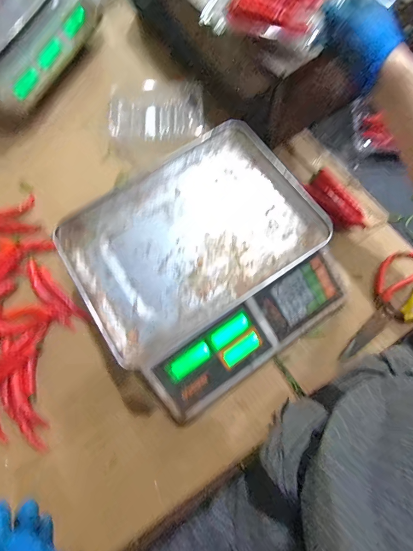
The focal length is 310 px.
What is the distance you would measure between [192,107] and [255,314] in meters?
0.430

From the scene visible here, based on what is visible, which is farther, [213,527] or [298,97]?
[298,97]

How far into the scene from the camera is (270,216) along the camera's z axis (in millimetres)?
445

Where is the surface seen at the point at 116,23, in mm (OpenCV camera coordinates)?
(-221, -616, 744)

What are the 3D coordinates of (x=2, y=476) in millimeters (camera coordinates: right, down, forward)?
(-296, 290, 450)

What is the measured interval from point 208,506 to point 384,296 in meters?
0.397

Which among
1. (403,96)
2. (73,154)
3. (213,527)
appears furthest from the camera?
(73,154)

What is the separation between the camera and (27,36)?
58.2 cm

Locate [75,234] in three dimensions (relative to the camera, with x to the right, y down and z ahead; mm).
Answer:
(-187, -58, 437)

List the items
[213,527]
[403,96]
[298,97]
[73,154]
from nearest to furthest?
[403,96]
[213,527]
[298,97]
[73,154]

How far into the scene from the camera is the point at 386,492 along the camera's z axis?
0.228 meters

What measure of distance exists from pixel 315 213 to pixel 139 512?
456 millimetres

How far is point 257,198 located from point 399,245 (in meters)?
0.266

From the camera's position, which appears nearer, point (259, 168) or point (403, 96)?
point (403, 96)

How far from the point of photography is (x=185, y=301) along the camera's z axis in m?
0.414

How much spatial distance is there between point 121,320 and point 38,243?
0.259m

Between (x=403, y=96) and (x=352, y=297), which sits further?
(x=352, y=297)

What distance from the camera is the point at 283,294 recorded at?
452mm

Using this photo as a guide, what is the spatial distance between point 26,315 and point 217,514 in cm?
40.6

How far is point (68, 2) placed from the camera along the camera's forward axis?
23.99 inches

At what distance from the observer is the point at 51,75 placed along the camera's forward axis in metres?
0.630

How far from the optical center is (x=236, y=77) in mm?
540

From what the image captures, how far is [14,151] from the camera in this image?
713 millimetres
